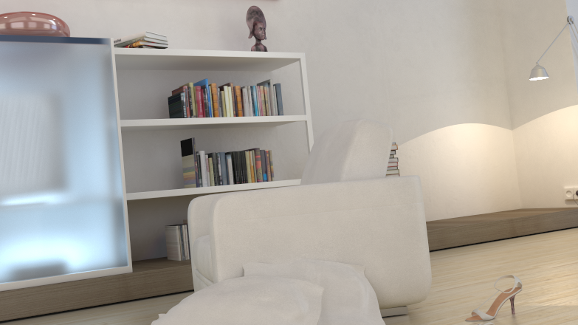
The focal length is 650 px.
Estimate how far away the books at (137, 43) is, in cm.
449.4
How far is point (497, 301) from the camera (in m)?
2.528
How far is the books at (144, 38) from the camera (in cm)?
449.6
